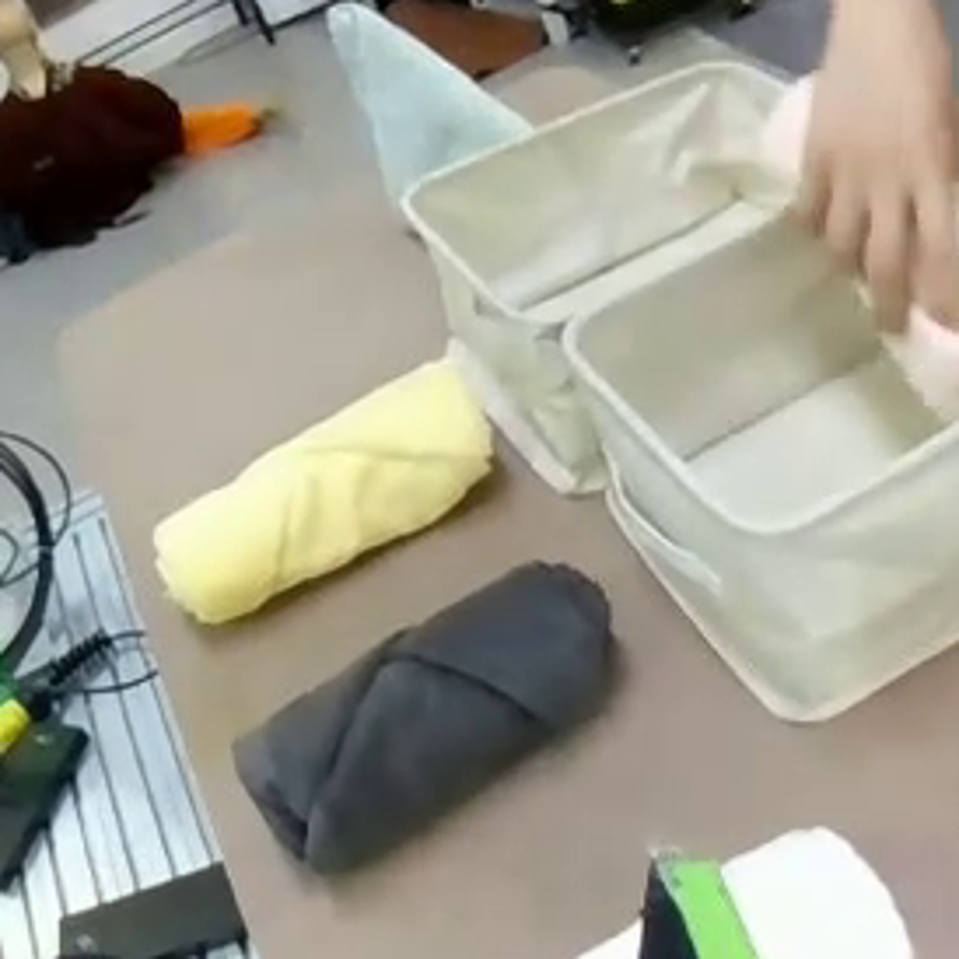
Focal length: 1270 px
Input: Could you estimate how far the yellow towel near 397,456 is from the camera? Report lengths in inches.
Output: About 30.5 inches.
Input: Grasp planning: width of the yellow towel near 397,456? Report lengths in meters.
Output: About 0.081 meters.
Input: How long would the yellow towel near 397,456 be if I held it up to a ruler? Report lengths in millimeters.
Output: About 220 millimeters.
